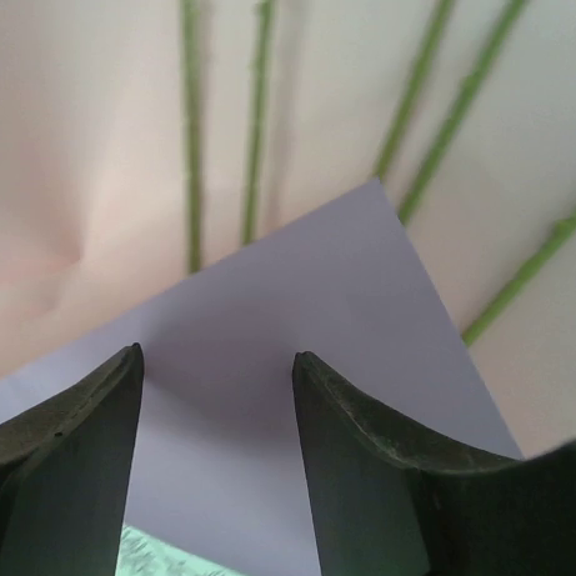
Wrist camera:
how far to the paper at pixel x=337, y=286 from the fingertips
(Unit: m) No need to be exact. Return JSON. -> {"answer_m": 0.04}
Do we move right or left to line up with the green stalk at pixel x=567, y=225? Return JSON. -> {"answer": "right"}
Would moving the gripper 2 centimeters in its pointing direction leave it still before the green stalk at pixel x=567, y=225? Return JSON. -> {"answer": true}
